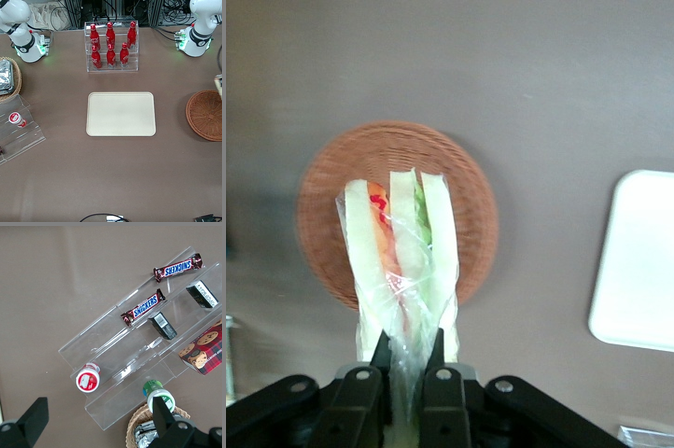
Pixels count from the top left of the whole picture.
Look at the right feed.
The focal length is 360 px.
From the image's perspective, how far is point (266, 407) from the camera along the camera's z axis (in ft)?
0.315

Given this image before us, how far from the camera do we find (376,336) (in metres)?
0.147

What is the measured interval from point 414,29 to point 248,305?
53.6 centimetres

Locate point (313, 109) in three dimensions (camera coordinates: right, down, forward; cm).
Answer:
(-20.6, -17.3, 54.4)

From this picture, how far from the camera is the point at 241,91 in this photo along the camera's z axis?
550 millimetres

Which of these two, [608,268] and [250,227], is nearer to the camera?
[608,268]

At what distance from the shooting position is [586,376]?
0.588 meters

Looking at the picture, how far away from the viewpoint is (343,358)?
63.6 cm

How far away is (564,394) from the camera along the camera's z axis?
0.601 meters

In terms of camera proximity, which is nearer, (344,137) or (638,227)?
(344,137)

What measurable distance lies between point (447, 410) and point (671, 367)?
61.5 cm

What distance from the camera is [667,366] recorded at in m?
0.568

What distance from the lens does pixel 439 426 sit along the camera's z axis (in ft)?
0.278

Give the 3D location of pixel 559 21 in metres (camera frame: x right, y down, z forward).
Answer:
(0.144, -0.266, 0.481)

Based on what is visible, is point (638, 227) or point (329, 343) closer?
point (638, 227)

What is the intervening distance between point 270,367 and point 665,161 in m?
0.739

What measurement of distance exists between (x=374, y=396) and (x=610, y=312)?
53.2 cm
